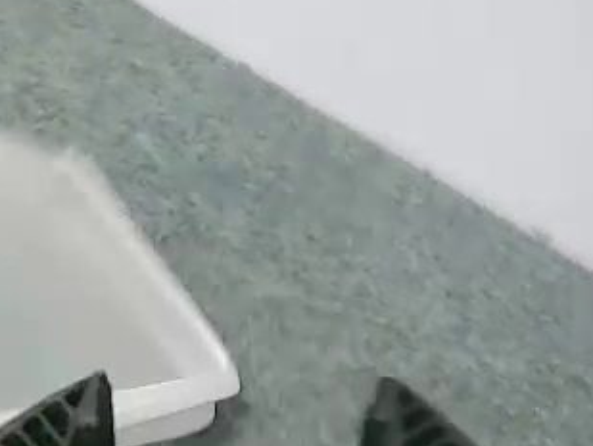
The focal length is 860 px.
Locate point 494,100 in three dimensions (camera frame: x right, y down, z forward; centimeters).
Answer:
(9.9, -6.2, 45.6)

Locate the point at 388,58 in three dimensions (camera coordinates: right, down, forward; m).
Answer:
(0.048, -0.087, 0.468)

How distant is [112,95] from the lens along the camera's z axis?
17.14 inches

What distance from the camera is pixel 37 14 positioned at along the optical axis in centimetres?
46.6

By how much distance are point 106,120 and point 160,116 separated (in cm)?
3.1

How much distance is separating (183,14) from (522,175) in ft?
0.694

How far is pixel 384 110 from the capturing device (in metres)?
0.479

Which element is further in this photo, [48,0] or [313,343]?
[48,0]

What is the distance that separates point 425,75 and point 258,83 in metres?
0.094

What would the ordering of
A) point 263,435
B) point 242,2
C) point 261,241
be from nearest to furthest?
point 263,435 → point 261,241 → point 242,2

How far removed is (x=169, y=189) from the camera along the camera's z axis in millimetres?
395

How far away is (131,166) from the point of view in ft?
1.301

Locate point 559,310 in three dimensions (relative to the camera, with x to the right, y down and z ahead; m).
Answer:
(0.125, 0.042, 0.435)

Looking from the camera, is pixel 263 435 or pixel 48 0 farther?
pixel 48 0

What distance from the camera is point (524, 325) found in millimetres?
415

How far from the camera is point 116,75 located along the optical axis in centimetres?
44.9

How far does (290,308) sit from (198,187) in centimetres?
8.0

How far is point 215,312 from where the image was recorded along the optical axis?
1.123 feet

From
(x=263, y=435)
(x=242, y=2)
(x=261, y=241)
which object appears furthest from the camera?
(x=242, y=2)

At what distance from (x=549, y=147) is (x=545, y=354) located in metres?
0.110

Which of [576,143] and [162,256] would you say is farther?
[576,143]

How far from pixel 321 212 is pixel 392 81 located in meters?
0.094

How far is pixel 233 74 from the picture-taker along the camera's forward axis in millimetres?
494
